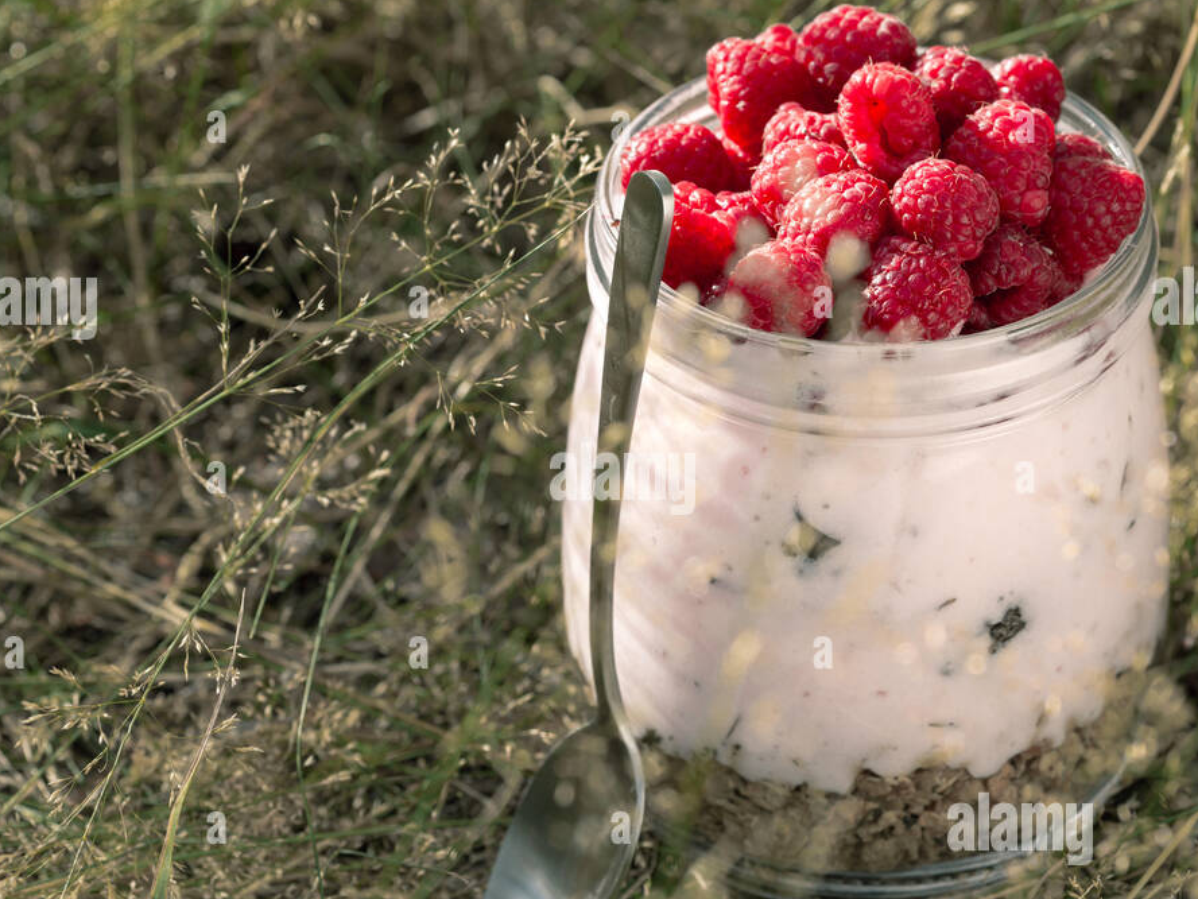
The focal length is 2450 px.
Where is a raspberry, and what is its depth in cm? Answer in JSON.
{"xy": [1008, 154], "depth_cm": 39.4}
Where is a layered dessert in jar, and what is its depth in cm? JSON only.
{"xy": [879, 449], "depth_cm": 38.9}
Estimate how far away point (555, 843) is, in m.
0.450
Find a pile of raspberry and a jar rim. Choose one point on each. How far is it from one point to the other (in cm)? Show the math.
Pile of raspberry: pixel (884, 183), depth ≈ 39.6 cm
Jar rim: pixel (933, 352), depth ≈ 37.8 cm
Gap across the image ≈ 2.9 cm
Depth gap = 39.6 − 37.8 = 1.8 cm
Straight-line distance = √(gap across the image² + depth gap²) = √(2.9² + 1.8²) = 3.4 cm
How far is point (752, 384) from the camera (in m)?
0.387
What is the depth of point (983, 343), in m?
0.380
